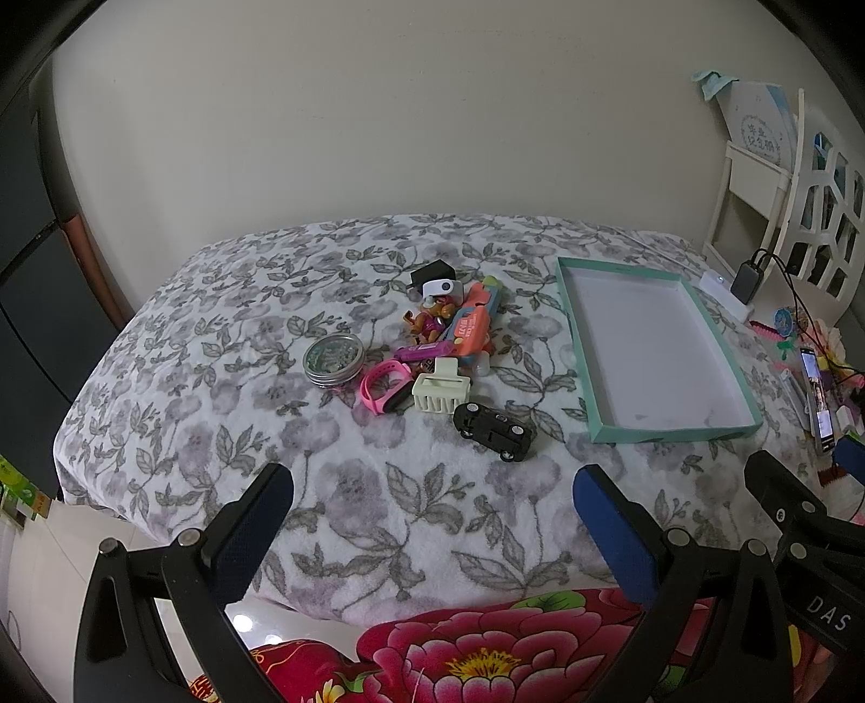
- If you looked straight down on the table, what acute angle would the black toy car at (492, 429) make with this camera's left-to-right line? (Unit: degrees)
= 36
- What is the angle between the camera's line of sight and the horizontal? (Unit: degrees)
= 45
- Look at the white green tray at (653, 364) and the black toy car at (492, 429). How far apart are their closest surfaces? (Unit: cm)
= 6
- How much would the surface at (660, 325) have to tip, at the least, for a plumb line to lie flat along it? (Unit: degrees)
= 90
